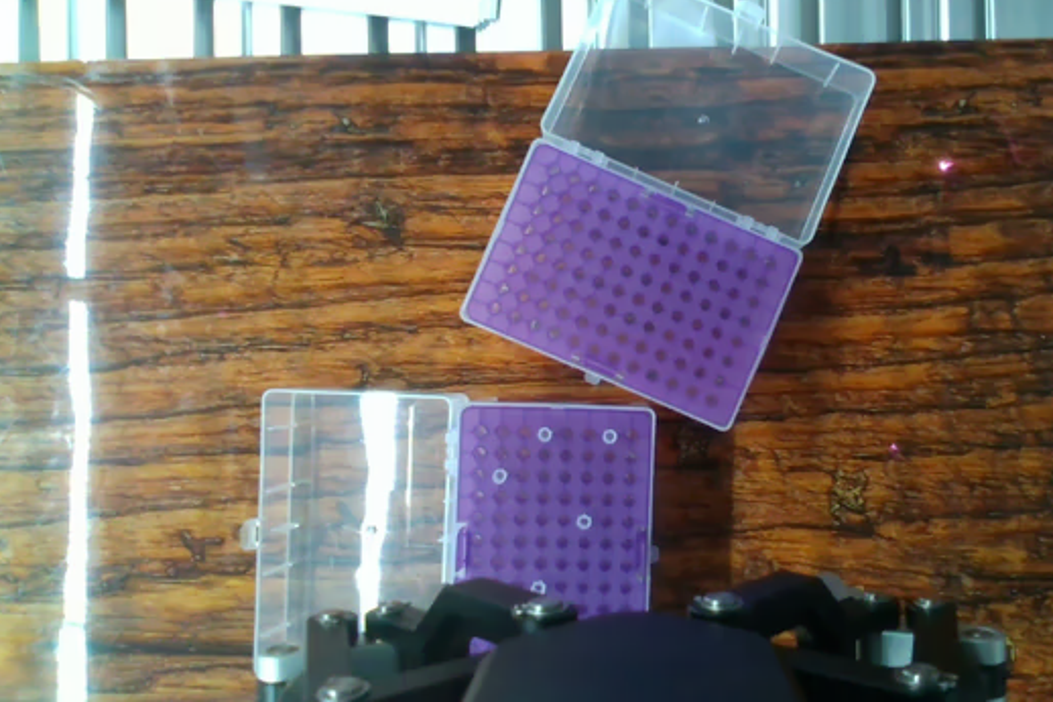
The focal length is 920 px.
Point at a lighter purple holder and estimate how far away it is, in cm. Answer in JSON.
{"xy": [629, 283], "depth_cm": 37.9}
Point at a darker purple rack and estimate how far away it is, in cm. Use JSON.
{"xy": [555, 460], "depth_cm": 37.8}
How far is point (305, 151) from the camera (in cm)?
42.1
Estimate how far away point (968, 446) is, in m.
0.426
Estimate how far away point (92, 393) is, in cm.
41.8
